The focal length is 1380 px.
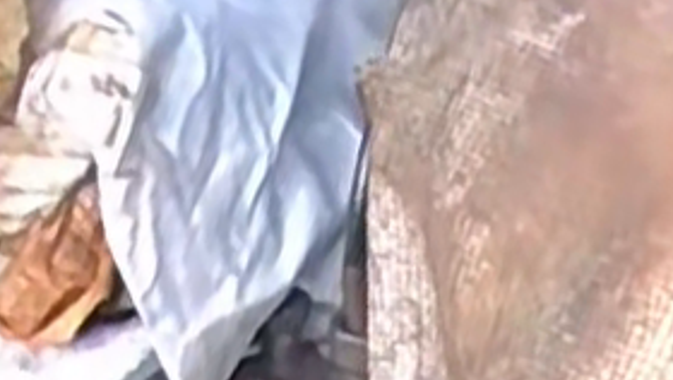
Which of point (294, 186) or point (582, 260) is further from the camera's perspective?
point (294, 186)

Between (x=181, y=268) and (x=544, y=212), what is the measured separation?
15.1 centimetres

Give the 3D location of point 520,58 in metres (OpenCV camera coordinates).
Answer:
(0.060, -0.043, 0.451)

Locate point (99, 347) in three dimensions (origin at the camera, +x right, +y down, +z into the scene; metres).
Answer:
(-0.090, 0.060, 0.539)

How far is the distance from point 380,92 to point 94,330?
0.149 m

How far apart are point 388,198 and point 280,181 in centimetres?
7.9

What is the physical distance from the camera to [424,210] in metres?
0.453

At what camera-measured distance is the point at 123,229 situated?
492 mm

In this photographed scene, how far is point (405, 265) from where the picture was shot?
48.8 centimetres

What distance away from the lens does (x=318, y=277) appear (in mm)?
579

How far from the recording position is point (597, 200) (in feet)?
1.350

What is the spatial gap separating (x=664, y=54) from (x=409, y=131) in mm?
89

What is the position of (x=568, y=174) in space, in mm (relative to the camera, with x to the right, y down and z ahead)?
(71, -5, 421)

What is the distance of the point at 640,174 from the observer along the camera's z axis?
40.6 cm

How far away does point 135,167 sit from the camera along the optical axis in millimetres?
487

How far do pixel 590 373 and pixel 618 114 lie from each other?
8.0 cm

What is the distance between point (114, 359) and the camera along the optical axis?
1.765 feet

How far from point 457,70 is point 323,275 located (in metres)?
0.149

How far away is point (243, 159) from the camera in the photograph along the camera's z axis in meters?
0.524
